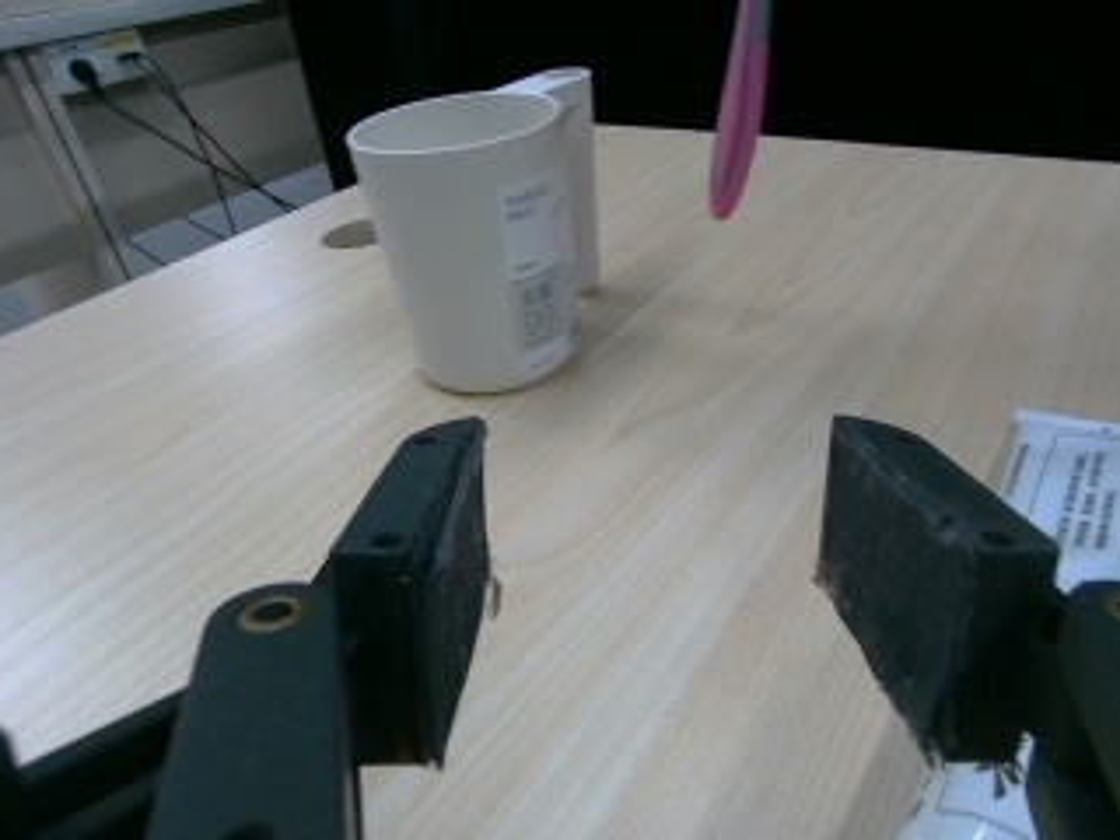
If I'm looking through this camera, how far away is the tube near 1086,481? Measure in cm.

The tube near 1086,481 has a depth from the camera of 20.4cm.

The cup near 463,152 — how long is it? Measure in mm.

A ruler laid along the cup near 463,152 would read about 114mm.

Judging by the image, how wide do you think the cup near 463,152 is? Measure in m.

Width-wise, the cup near 463,152 comes in at 0.067m.

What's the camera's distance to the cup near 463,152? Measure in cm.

The cup near 463,152 has a depth from the camera of 23.8cm.

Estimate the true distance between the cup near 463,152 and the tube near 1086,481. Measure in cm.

The vector from the cup near 463,152 to the tube near 1086,481 has a length of 20.4cm.

